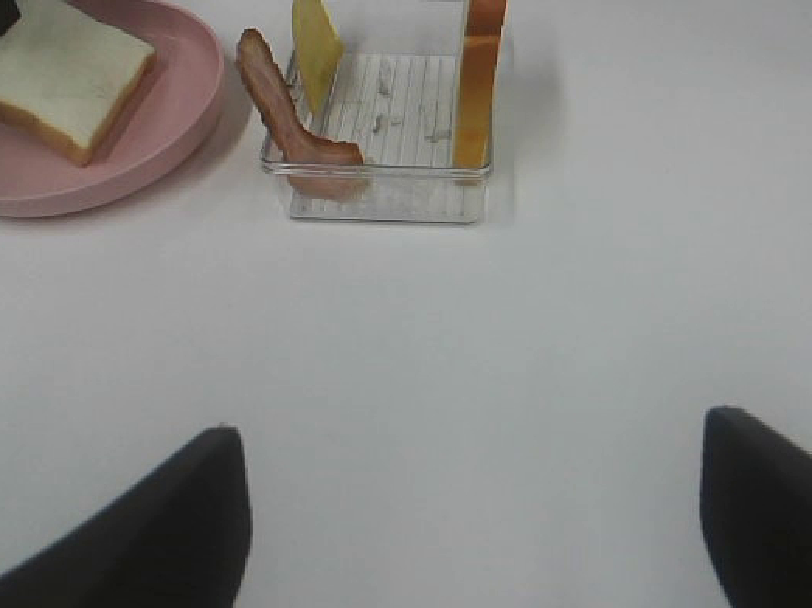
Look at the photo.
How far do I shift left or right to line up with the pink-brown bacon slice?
left by 8.8 centimeters
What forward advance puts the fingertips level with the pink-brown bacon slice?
34.7 centimeters
